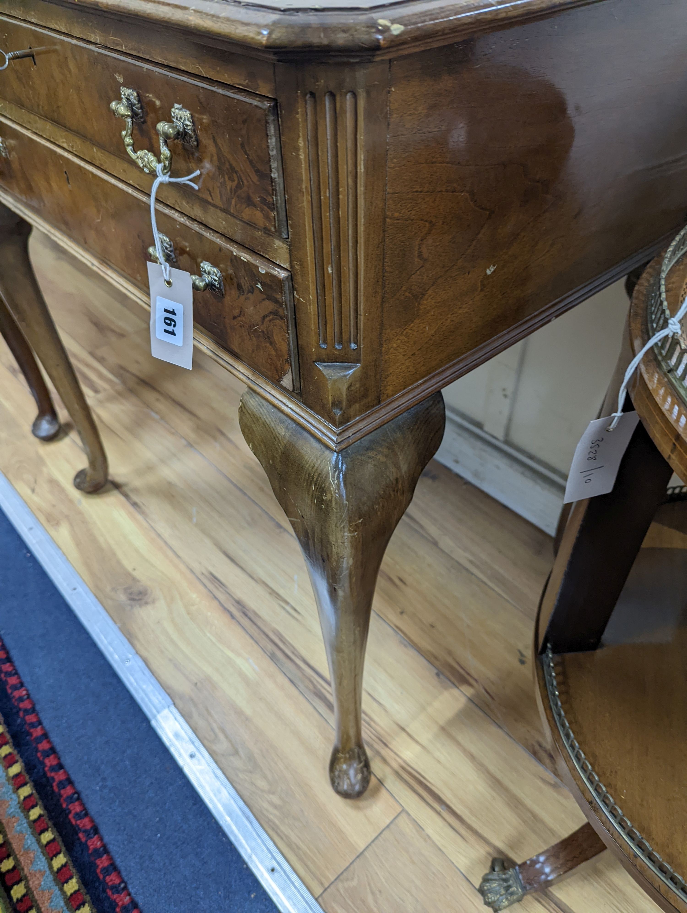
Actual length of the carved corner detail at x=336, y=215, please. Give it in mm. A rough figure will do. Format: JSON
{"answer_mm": 176}

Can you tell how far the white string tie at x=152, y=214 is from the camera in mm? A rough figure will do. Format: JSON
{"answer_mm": 675}

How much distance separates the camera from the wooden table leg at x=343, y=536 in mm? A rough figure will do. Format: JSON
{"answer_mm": 658}

